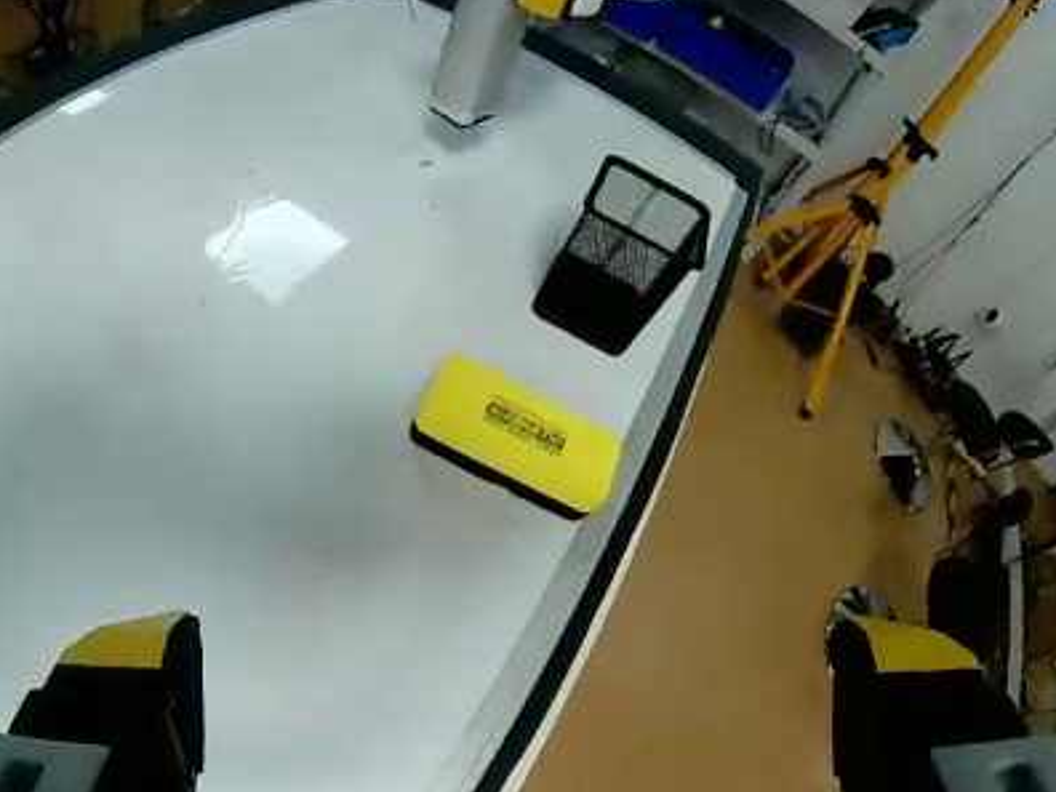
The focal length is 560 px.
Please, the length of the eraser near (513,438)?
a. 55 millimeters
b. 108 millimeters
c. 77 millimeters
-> b
